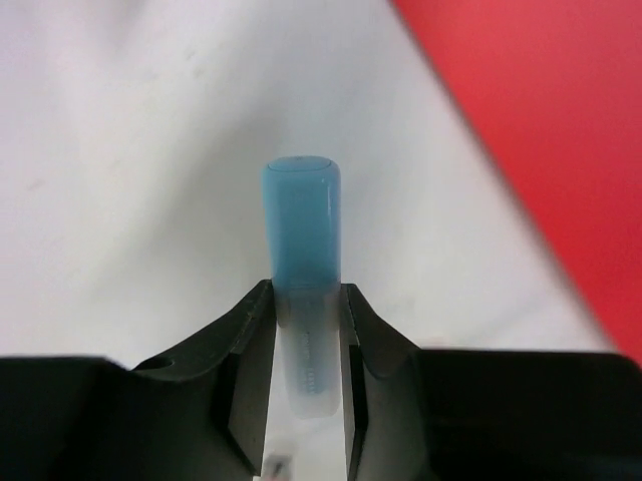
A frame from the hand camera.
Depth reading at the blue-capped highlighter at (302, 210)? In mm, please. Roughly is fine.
121

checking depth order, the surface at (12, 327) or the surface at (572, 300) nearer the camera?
surface at (572, 300)

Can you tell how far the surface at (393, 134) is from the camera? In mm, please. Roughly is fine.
146

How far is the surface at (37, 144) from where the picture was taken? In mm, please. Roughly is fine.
161

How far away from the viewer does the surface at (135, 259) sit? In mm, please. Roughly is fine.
194

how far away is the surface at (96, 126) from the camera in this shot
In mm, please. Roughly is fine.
154

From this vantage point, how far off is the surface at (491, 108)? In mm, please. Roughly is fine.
135

